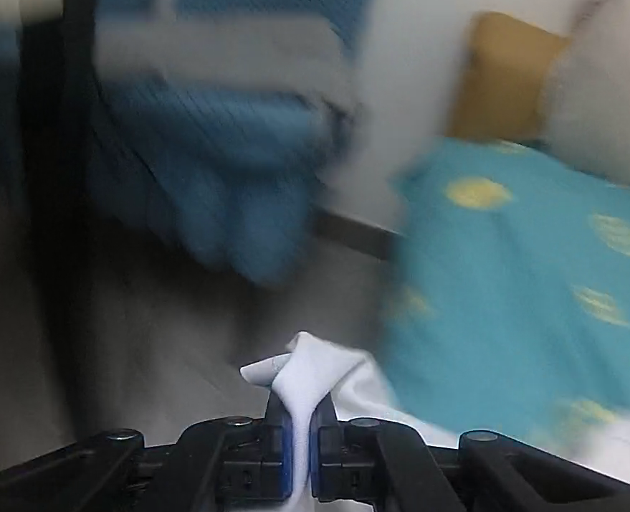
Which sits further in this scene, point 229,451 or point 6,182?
point 6,182

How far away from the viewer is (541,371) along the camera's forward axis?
358mm

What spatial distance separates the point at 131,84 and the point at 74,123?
9.53 inches

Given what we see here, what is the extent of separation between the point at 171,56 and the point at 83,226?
32.5cm

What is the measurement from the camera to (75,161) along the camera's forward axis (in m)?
0.399

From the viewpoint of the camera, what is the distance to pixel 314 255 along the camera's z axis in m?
1.123

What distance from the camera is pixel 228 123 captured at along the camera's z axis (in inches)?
23.72

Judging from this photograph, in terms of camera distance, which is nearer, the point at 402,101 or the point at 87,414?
the point at 87,414

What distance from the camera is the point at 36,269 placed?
0.462 metres

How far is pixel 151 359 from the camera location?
32.08 inches

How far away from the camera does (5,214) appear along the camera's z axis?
1028mm

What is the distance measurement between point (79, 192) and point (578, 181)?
627mm

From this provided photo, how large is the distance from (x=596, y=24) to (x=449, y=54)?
287 mm

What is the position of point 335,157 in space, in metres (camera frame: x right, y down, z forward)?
(0.028, -0.131, 0.699)

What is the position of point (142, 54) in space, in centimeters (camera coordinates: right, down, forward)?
(-22.7, -26.7, 64.4)

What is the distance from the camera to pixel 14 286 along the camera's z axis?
0.876 m

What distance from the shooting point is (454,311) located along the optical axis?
1.401 feet

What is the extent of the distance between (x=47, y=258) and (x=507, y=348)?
40.3 centimetres

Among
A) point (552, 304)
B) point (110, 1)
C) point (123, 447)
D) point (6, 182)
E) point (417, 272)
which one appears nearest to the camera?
point (123, 447)

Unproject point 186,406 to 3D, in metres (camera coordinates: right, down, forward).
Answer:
(-0.192, 0.225, 0.761)

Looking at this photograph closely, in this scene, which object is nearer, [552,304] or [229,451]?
[229,451]

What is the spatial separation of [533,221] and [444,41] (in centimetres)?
49.7

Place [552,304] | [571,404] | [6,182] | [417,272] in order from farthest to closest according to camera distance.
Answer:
[6,182], [417,272], [552,304], [571,404]
